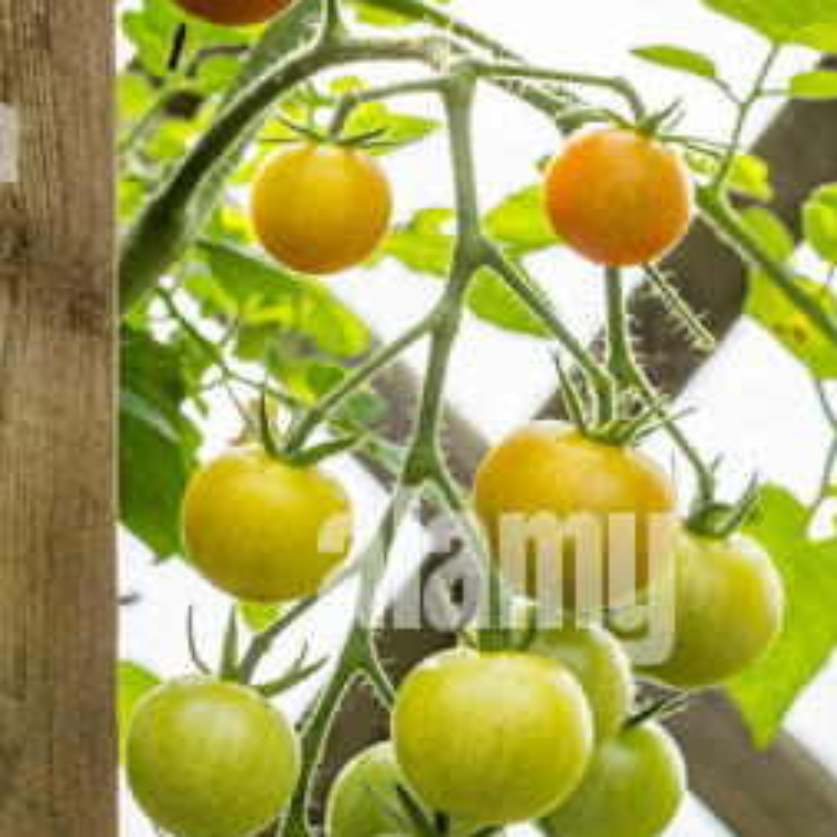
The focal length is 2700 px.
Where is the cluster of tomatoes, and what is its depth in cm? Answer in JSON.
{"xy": [444, 709], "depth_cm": 38.4}
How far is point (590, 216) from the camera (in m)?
0.422
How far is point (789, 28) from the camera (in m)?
0.488
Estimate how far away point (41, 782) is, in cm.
37.9
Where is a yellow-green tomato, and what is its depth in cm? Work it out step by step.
Pixel: (491, 736)
Opposite edges: (395, 726), (590, 742)
Span in the image = √((590 − 395)² + (742 − 726)²) = 196 px
True span ≈ 2.8 cm
Distance = focal length × true span / span in the image = 2700 × 2.8 / 196 = 38.6 cm
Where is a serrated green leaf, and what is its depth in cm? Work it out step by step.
Pixel: (802, 610)
Opposite edges: (765, 746), (808, 511)
Span in the image = √((808 − 765)² + (746 − 511)²) = 239 px
True span ≈ 4.8 cm
Distance = focal length × true span / span in the image = 2700 × 4.8 / 239 = 54.2 cm
